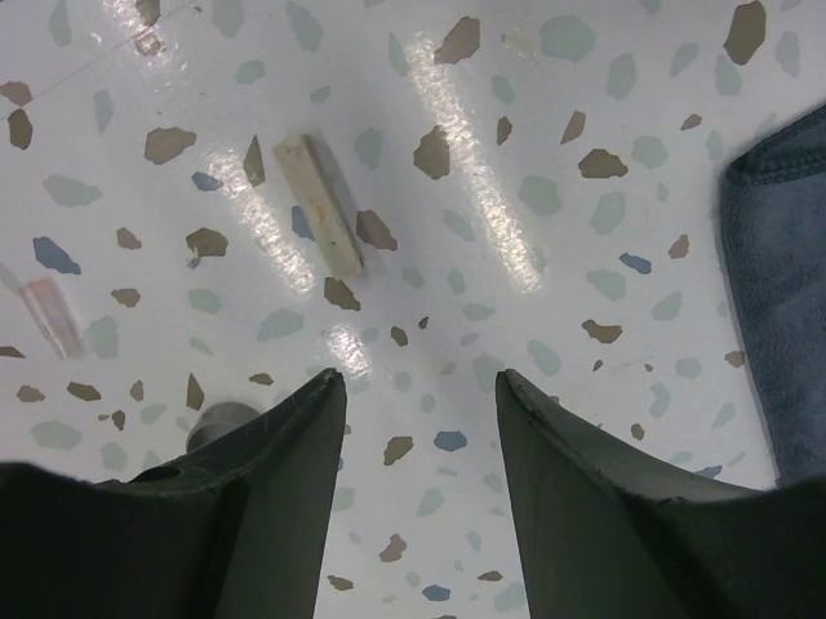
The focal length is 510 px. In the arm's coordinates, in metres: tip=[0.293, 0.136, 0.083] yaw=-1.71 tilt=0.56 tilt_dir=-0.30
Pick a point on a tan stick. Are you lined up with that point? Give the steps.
Tan stick: pixel (323, 204)
Going straight down, the gripper lands at: (403, 303)
Error right in the image ≈ -0.030 m
Error up in the image ≈ 0.045 m
Image right, in the arm's axes = (cos(yaw), sin(yaw)) = (cos(-1.71), sin(-1.71)) = (-0.139, -0.990)
Image up, in the arm's axes = (-sin(yaw), cos(yaw)) = (0.990, -0.139)
Move = error right × image right + error up × image up = -0.030 × (-0.139, -0.990) + 0.045 × (0.990, -0.139) = (0.049, 0.023) m
Target = tip + move = (0.293, 0.136) + (0.049, 0.023) = (0.342, 0.159) m
Length of the move = √(0.049² + 0.023²) = 0.054 m
Lined up (within 0.02 m)? 0.054 ≥ 0.02, so no
